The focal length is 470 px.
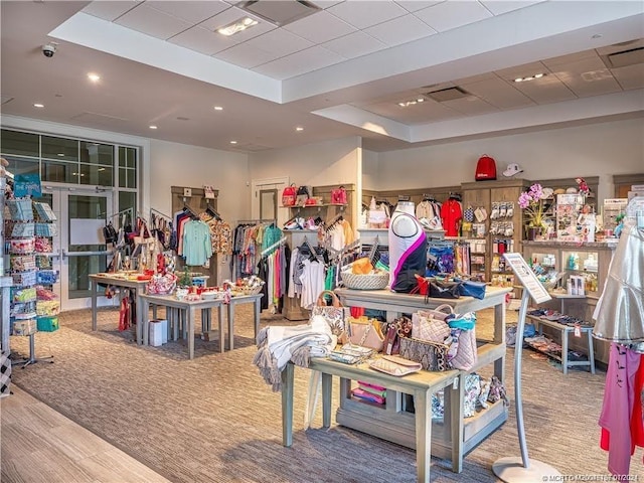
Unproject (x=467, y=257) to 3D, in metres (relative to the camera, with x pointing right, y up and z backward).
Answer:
(2.30, -0.25, -7.46)

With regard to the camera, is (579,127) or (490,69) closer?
(490,69)

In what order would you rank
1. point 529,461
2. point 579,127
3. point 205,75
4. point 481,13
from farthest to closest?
1. point 579,127
2. point 205,75
3. point 481,13
4. point 529,461

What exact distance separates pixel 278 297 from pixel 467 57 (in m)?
4.37

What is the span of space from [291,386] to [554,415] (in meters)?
2.13

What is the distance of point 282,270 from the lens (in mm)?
7340

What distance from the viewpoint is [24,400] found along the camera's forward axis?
396 cm

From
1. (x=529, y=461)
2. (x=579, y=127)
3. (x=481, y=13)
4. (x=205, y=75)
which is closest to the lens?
(x=529, y=461)

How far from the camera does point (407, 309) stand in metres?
3.05

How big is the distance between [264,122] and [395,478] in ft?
19.8

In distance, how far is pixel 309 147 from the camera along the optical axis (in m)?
9.38

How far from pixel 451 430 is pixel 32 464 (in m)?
2.57

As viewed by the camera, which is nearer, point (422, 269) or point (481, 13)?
point (422, 269)

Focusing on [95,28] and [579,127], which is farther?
[579,127]

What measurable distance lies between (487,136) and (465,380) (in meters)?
6.89

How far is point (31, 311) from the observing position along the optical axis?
16.0 ft

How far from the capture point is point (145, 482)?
2674 millimetres

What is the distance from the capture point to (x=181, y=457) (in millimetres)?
2988

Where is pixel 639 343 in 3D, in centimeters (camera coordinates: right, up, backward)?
(146, -47, -216)

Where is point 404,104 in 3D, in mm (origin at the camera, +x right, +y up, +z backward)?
(1326, 2220, -7613)

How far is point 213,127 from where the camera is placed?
26.5 feet

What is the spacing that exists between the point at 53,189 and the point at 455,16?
6.94 m

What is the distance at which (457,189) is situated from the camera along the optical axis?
945 cm
